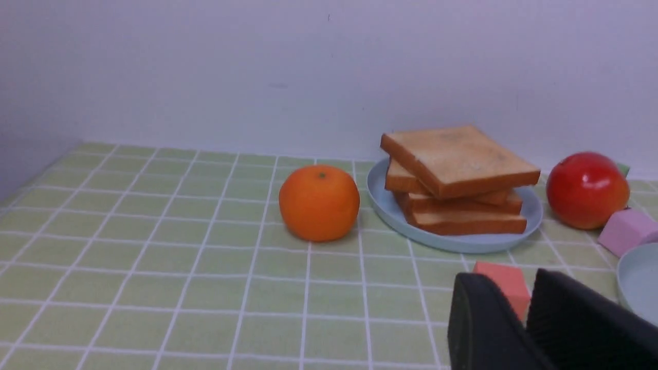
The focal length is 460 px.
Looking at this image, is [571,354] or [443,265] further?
[443,265]

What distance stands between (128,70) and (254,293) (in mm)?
325

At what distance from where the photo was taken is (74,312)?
13.16 inches

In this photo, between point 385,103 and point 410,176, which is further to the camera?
point 385,103

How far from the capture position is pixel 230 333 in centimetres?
32.9

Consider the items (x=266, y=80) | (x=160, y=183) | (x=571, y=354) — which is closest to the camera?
(x=571, y=354)

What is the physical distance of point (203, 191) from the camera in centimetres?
49.0

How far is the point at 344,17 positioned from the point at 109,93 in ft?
0.942

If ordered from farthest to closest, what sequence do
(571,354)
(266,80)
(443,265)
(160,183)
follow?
(266,80), (160,183), (443,265), (571,354)

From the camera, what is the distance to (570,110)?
577mm

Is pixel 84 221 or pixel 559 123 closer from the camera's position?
pixel 84 221

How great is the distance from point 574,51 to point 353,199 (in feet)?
1.086

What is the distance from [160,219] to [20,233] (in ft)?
0.376

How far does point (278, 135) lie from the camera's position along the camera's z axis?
1.908ft

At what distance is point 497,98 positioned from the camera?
566 mm

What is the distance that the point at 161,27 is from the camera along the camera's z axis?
511mm

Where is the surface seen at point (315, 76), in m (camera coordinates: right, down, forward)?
(-0.019, -0.134, 0.545)

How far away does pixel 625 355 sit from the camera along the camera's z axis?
0.279ft

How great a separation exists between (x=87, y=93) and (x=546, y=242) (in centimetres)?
53.3

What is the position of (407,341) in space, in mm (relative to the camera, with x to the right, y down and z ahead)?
(55, 110, 339)

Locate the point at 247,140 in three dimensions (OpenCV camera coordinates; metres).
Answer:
(-0.107, -0.064, 0.583)

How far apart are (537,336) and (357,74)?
1.540ft

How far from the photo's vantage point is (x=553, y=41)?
533 millimetres
